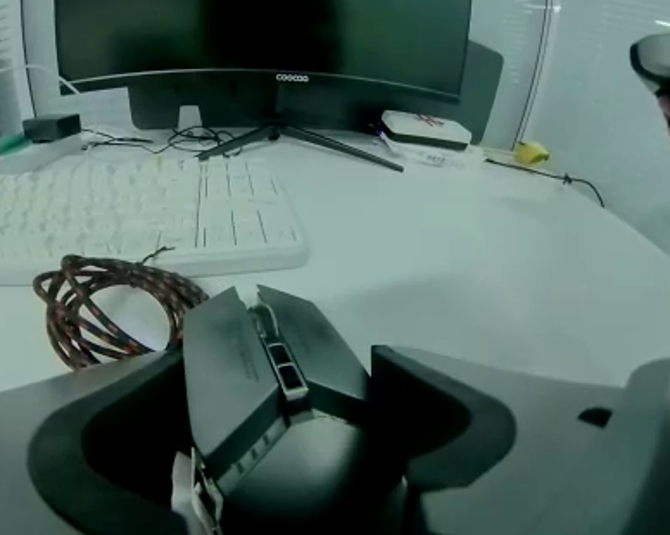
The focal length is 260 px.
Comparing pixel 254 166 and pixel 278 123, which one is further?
pixel 278 123

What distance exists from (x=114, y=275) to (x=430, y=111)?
0.617 metres

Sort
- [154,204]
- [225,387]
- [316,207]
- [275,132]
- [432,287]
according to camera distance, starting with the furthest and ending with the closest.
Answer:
[275,132], [316,207], [432,287], [154,204], [225,387]

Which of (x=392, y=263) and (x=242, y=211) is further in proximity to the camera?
(x=392, y=263)

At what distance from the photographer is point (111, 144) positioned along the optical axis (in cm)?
28.2

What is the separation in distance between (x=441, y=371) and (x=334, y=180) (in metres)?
0.264

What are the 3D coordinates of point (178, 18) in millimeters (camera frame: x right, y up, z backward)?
(-165, 281, -178)

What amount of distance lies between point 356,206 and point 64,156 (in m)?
0.429

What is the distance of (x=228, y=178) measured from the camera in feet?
0.642

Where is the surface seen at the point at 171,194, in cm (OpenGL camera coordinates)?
(-12.2, 5.4, -16.6)

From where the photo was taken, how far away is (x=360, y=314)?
0.166 metres

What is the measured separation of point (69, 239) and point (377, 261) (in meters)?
0.223

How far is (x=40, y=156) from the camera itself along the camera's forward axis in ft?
0.666

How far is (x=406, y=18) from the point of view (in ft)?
0.918

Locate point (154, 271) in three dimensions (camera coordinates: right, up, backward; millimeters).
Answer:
(-99, -5, -123)

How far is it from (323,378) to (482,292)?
167 millimetres

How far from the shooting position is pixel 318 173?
316mm

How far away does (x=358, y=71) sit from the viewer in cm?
30.9

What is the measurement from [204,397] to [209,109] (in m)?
0.444

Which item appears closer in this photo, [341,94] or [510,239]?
[510,239]

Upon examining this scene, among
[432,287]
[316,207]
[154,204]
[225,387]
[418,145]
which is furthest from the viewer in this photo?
[418,145]

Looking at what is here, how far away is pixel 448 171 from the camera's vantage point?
16.76 inches

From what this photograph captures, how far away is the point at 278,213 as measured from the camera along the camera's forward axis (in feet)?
0.596
